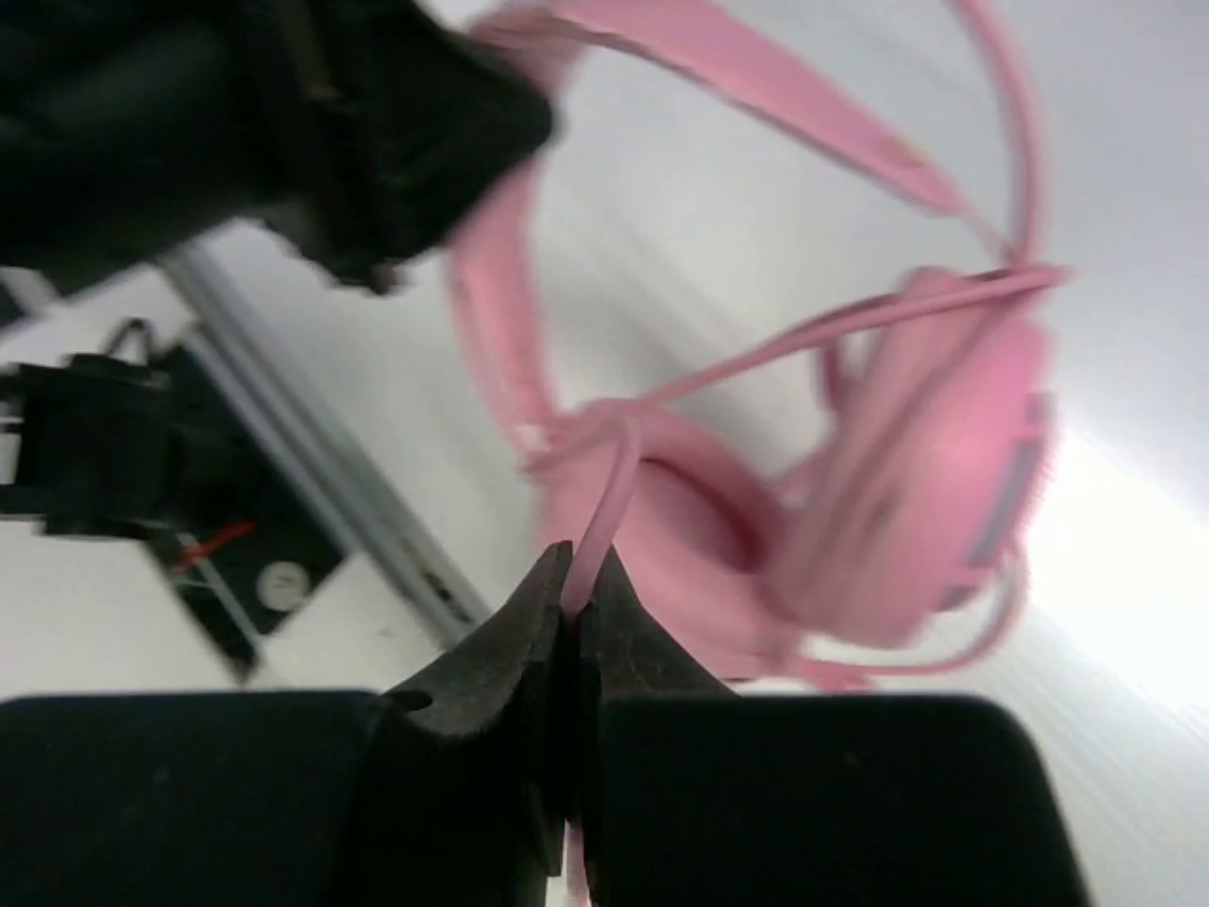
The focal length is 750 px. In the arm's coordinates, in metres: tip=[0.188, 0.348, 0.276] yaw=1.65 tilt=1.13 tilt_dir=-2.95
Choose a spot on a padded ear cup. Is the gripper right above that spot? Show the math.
Padded ear cup: pixel (682, 562)
Spot straight below the gripper: (652, 582)
Offset right in the picture ≈ 0.009 m
Offset up in the picture ≈ 0.006 m
Picture right, in the arm's axes = (cos(yaw), sin(yaw)) = (cos(1.65), sin(1.65)) = (-0.079, 0.997)
Picture up, in the arm's axes = (-sin(yaw), cos(yaw)) = (-0.997, -0.079)
Move = offset right * picture right + offset up * picture up = 0.009 * (-0.079, 0.997) + 0.006 * (-0.997, -0.079) = (-0.007, 0.008) m
New position = tip + move = (0.188, 0.348) + (-0.007, 0.008) = (0.181, 0.356) m
Length of the move = sqrt((-0.007)^2 + 0.008^2) = 0.011 m
Lined up (within 0.02 m)? 0.011 < 0.02, so yes
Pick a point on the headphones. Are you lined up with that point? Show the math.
Headphones: pixel (920, 480)
Spot straight below the gripper: (652, 582)
Offset right in the picture ≈ 0.075 m
Offset up in the picture ≈ 0.022 m
Picture right, in the arm's axes = (cos(yaw), sin(yaw)) = (cos(1.65), sin(1.65)) = (-0.079, 0.997)
Picture up, in the arm's axes = (-sin(yaw), cos(yaw)) = (-0.997, -0.079)
Move = offset right * picture right + offset up * picture up = 0.075 * (-0.079, 0.997) + 0.022 * (-0.997, -0.079) = (-0.028, 0.073) m
New position = tip + move = (0.188, 0.348) + (-0.028, 0.073) = (0.160, 0.421) m
Length of the move = sqrt((-0.028)^2 + 0.073^2) = 0.078 m
Lined up (within 0.02 m)? 0.078 >= 0.02, so no
